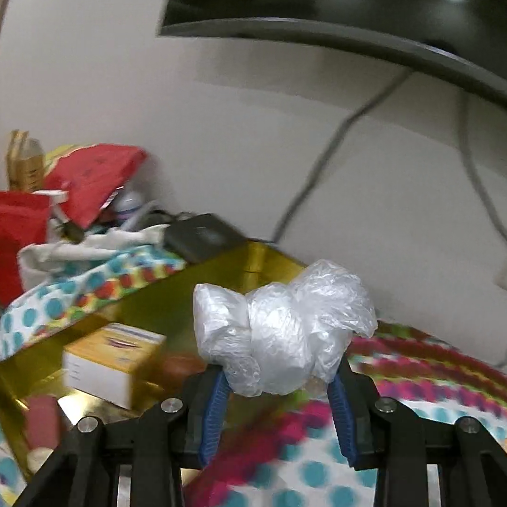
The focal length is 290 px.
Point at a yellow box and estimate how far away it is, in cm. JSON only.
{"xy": [105, 363], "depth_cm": 15.7}
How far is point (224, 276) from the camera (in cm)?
34.2
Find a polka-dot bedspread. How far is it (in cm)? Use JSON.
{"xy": [280, 496], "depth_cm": 17.3}
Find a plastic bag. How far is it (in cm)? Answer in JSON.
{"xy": [275, 338], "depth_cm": 9.6}
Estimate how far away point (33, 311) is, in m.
0.246
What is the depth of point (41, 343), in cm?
16.7
